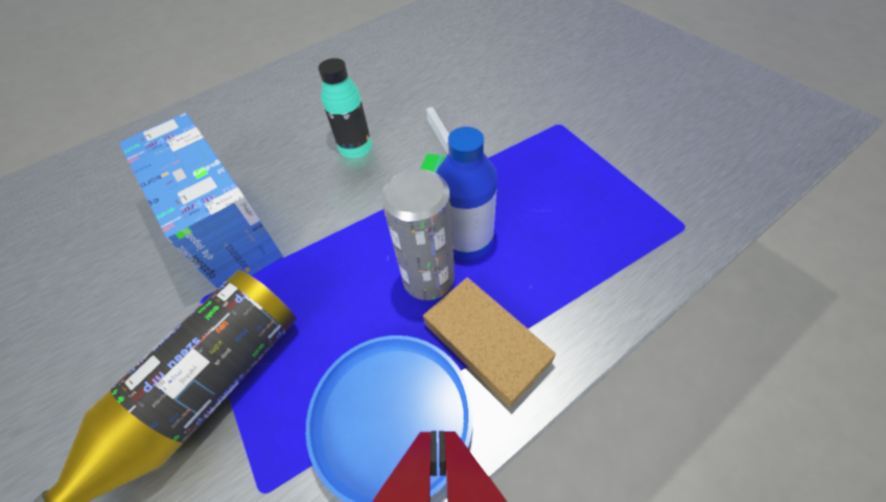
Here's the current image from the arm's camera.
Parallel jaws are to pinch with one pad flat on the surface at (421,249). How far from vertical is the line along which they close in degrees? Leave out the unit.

90

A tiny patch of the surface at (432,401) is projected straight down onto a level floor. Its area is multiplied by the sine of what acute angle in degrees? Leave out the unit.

90

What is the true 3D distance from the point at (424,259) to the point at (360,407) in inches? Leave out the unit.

5

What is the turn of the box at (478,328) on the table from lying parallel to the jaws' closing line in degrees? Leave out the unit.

48

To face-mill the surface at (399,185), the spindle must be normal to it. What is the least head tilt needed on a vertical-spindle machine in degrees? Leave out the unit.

0

